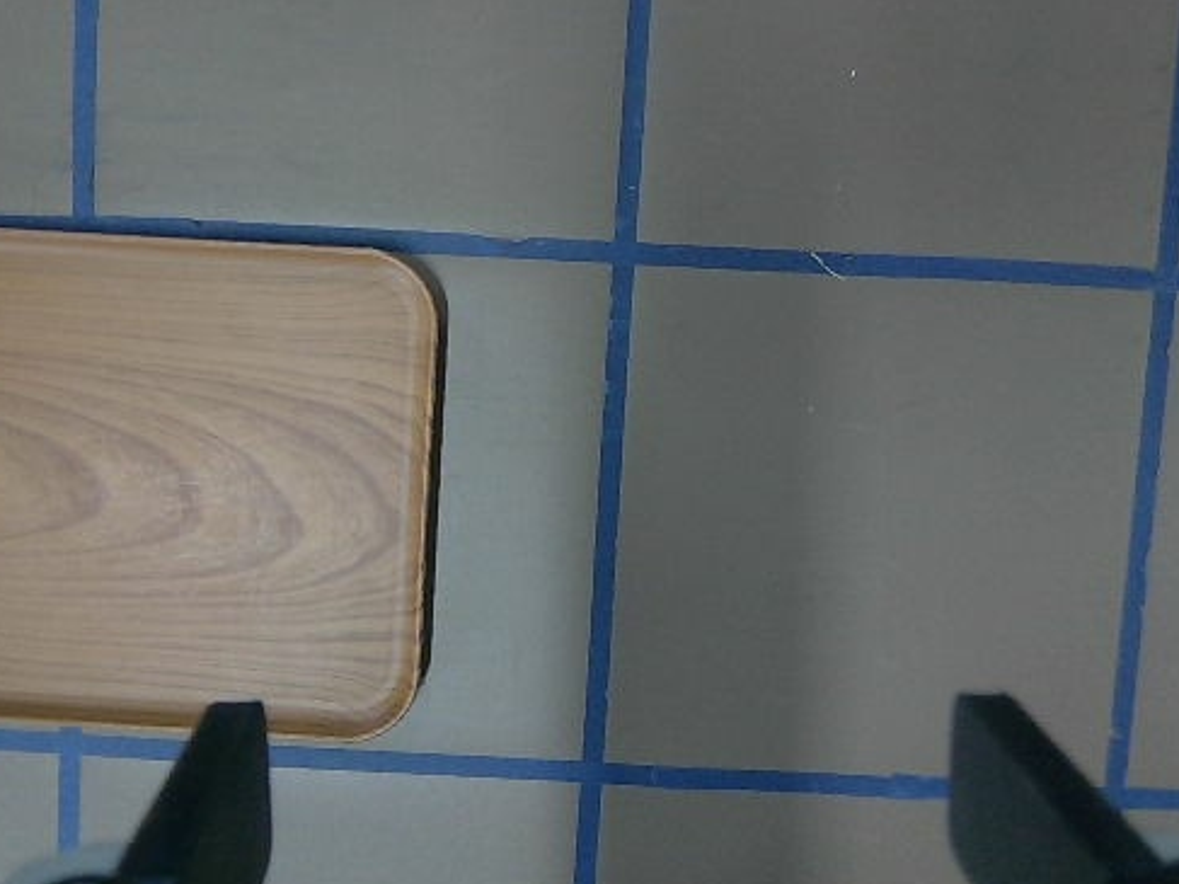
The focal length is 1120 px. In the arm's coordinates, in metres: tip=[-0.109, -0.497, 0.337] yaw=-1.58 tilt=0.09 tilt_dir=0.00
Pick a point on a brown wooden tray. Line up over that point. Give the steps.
Brown wooden tray: at (81, 478)
Spot straight below the gripper: (549, 430)
Gap right in the picture ≈ -0.214 m
Gap up in the picture ≈ -0.018 m
Picture right, in the arm's axes = (cos(yaw), sin(yaw)) = (cos(-1.58), sin(-1.58)) = (-0.009, -1.000)
Picture up, in the arm's axes = (-sin(yaw), cos(yaw)) = (1.000, -0.009)
Move = gap right × picture right + gap up × picture up = -0.214 × (-0.009, -1.000) + (-0.018) × (1.000, -0.009) = (-0.016, 0.214) m
Goal = tip + move = (-0.109, -0.497) + (-0.016, 0.214) = (-0.125, -0.283) m
Length of the move = √((-0.016)² + 0.214²) = 0.215 m
Lined up before moving (within 0.02 m)? 0.215 ≥ 0.02, so no
